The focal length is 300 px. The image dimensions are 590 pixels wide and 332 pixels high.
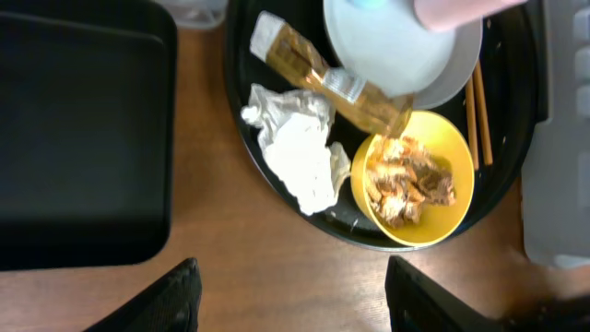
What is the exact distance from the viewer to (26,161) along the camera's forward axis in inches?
8.71

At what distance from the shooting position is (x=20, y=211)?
0.220m

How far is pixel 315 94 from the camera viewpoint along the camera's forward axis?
0.827 feet

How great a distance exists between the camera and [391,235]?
0.257 meters

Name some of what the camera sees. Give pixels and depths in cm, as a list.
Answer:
- shiny gold-and-brown wrapper (313, 74): 23.4 cm
- shallow black tray (75, 138): 23.1 cm

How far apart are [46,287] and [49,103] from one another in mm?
142

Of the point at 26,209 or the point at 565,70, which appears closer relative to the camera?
the point at 26,209

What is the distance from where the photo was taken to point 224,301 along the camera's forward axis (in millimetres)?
268

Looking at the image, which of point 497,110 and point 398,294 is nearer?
point 398,294

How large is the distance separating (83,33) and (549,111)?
18.66 inches

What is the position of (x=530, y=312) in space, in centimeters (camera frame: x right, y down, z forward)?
(30.1, 18.6, 37.9)

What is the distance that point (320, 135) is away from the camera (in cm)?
25.0

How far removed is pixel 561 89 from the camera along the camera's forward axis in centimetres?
33.0

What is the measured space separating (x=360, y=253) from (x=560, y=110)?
27.7cm

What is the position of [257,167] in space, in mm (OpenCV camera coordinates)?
(-32, 0, 256)

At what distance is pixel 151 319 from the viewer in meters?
0.064

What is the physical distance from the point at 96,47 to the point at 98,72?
0.020 meters

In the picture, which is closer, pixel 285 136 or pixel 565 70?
pixel 285 136
